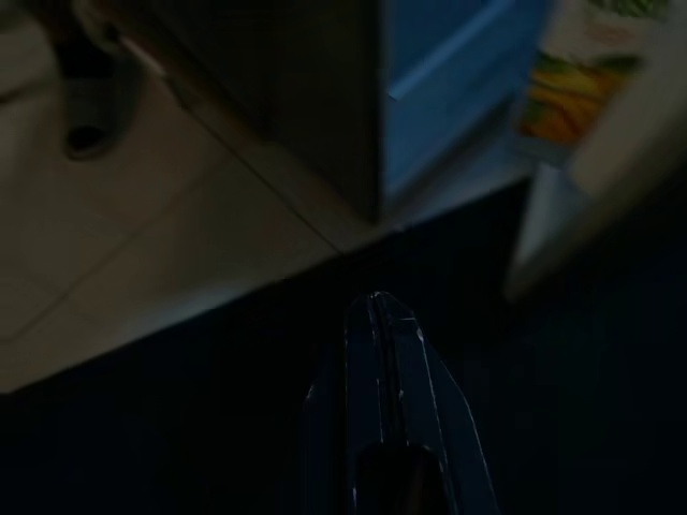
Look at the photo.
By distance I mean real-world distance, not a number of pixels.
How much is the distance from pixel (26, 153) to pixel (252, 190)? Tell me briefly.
Between pixel (26, 153) and pixel (252, 190), the distance is 50.1 cm.
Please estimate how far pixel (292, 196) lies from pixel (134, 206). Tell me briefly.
The estimated distance from pixel (134, 206) to pixel (292, 196) is 31.9 cm.
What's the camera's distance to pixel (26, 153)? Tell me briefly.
Pixel (26, 153) lies at roughly 89.8 cm from the camera.
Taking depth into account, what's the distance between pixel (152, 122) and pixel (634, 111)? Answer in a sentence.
Pixel (634, 111) lies at a distance from pixel (152, 122) of about 87.0 cm.
